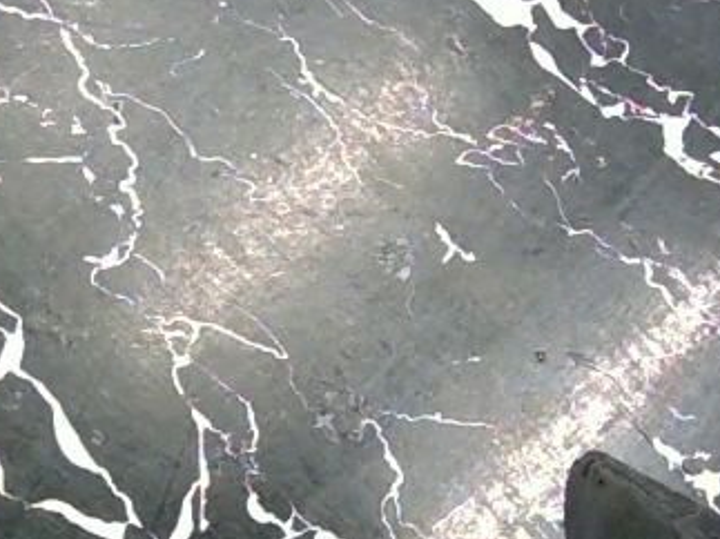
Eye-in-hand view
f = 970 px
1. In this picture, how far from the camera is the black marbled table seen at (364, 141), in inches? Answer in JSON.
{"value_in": 12.3}
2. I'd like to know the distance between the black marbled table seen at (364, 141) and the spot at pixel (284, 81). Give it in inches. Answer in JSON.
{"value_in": 1.3}
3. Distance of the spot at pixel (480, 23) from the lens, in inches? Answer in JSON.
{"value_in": 12.7}
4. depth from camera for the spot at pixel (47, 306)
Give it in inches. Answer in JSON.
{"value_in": 11.5}
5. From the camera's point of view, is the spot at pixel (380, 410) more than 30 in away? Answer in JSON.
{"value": false}
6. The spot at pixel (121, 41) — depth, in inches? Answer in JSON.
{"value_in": 12.2}
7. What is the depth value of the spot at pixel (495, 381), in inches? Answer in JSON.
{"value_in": 11.9}
